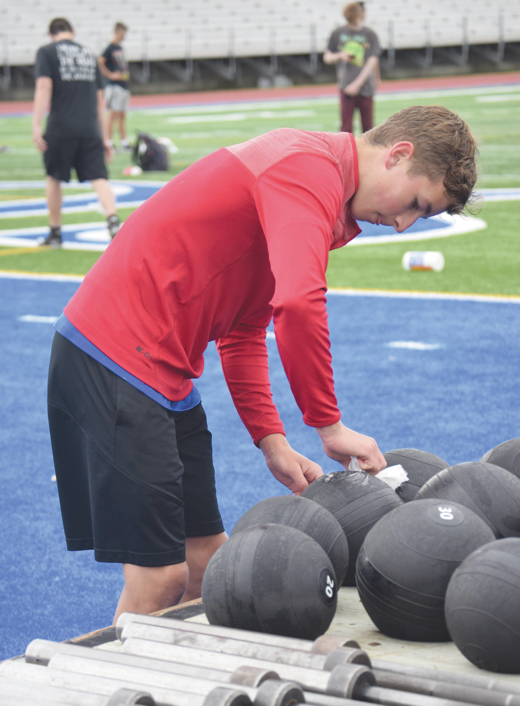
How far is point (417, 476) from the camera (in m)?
3.445
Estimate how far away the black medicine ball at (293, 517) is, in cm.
290.2
